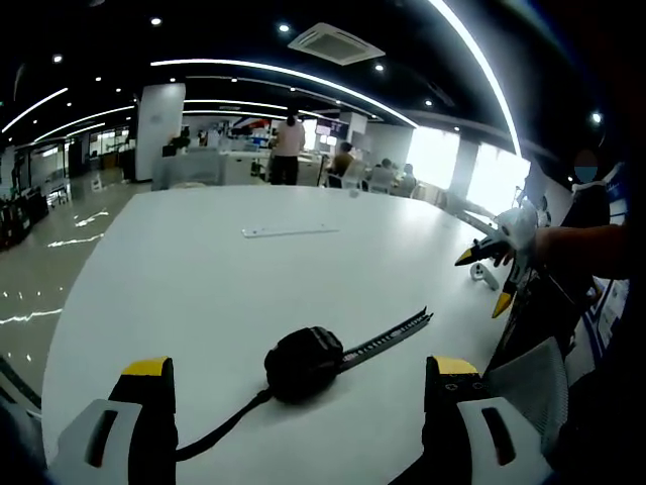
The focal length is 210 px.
camera range gap point (305,98) over point (196,240): 4.9 metres
point (225,134) vs point (238,173) depth delta: 2.1 metres
depth margin point (438,138) over point (196,300): 3.8 metres
point-to-point distance point (238,173)–point (225,134): 3.3 metres
point (196,240) to point (305,98) straight line: 6.9 metres
sensor-to-point (132,201) distance: 0.7 metres
range point (196,300) to point (132,201): 0.7 metres
